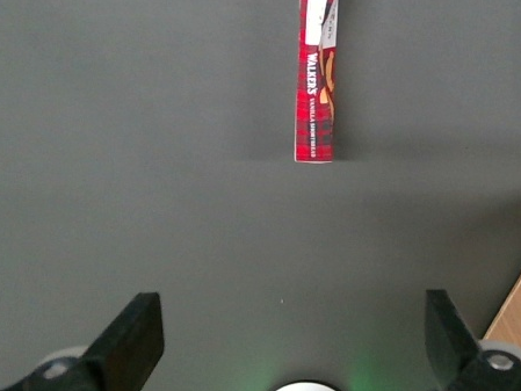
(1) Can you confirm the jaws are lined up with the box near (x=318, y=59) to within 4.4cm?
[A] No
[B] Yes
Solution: A
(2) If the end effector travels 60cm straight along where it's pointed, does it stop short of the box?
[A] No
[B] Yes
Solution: A
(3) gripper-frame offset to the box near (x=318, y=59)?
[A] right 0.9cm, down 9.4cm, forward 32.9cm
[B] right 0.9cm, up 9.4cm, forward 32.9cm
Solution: B
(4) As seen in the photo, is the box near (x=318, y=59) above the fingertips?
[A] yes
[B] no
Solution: A
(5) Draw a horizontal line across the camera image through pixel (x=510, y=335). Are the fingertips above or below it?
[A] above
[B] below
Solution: A
